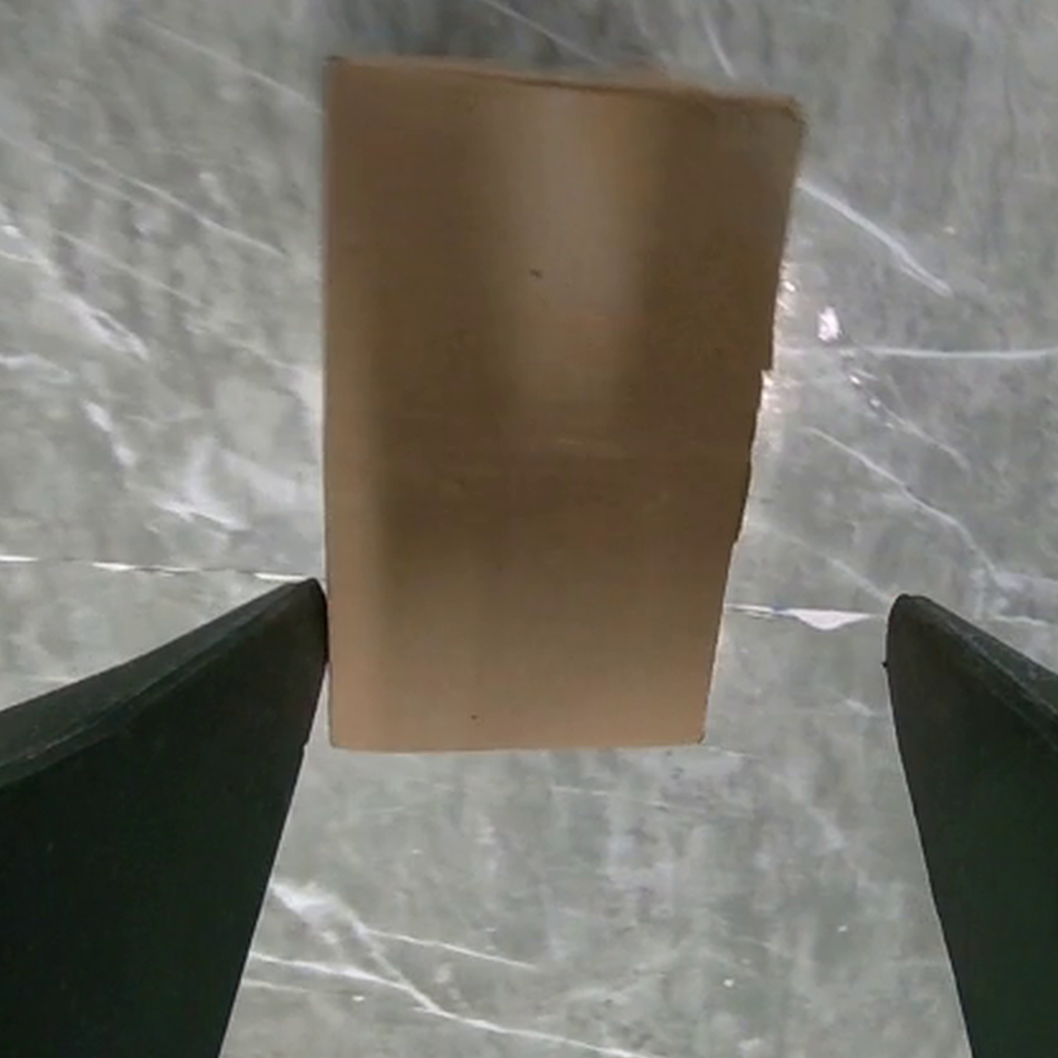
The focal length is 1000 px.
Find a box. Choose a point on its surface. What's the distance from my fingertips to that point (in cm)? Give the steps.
Where the fingertips would meet: pixel (604, 616), depth ≈ 14.9 cm
Box: pixel (554, 244), depth ≈ 12.9 cm
Forward = object depth - fingertip depth = 12.9 - 14.9 = -2.0 cm
Right of the fingertips ≈ -0.6 cm
Down from the fingertips ≈ -5.1 cm
Total distance = √(forward² + right² + down²) = √((-2.0)² + (-0.6)² + (-5.1)²) = 5.5 cm
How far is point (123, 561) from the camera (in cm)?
25.7
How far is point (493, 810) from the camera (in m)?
0.304
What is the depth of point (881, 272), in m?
0.253
